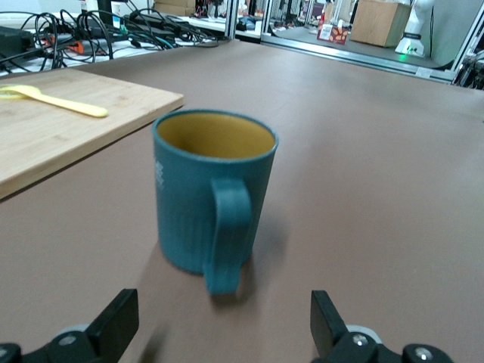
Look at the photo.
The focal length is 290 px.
[request] How far laterally do the gripper fingers have to travel to be aligned with the board at column 60, row 128?
(a) left by 0.200 meters (b) right by 0.200 meters
[reply] (a) left by 0.200 meters
[request] Q: how far are the fingertips from the cup at column 215, row 189?
(a) 0.061 meters (b) 0.031 meters
[reply] (a) 0.061 meters
[request] how far in front of the tool tip is the board at column 60, row 128, along the approach
(a) 0.319 meters (b) 0.099 meters (c) 0.178 meters (d) 0.055 meters
[reply] (c) 0.178 meters
[request] Is the board at column 60, row 128 higher or lower than the gripper's aim point in the wrist camera, and by what distance?
(a) down by 0.112 meters (b) up by 0.112 meters
[reply] (b) up by 0.112 meters
